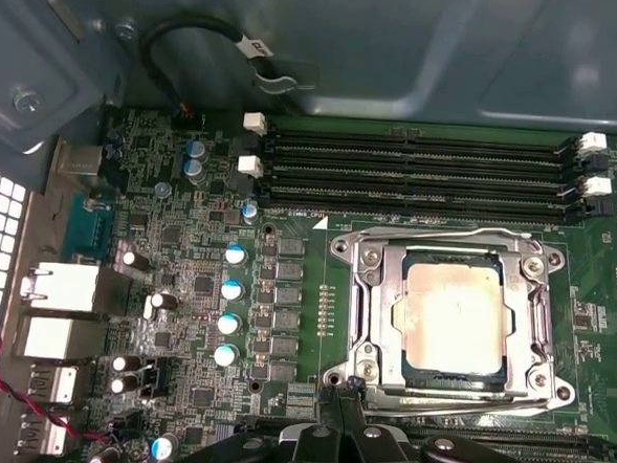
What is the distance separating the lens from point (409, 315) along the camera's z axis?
0.169 m

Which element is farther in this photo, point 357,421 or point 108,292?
point 108,292

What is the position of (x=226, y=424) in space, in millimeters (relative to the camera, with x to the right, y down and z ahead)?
(-33, 79, 166)

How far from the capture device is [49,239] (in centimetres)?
16.3

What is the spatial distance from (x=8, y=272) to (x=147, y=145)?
3.21 inches

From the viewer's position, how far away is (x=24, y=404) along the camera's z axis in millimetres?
152

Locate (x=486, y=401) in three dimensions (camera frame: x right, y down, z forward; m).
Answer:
(0.072, 0.069, 0.164)

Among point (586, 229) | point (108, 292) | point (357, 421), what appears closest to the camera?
point (357, 421)

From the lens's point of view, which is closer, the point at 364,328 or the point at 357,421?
the point at 357,421

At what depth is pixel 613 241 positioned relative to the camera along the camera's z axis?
0.184m

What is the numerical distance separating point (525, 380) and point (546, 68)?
123 millimetres

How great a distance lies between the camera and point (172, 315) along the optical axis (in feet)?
0.580

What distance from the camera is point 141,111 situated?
20.2 cm

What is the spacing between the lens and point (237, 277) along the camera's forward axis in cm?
18.1

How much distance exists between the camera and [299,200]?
18.7cm

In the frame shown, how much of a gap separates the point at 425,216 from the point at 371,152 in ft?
0.127

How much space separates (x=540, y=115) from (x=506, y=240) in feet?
0.201

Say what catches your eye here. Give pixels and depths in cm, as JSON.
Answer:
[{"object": "cpu", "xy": [450, 315], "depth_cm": 16.8}]
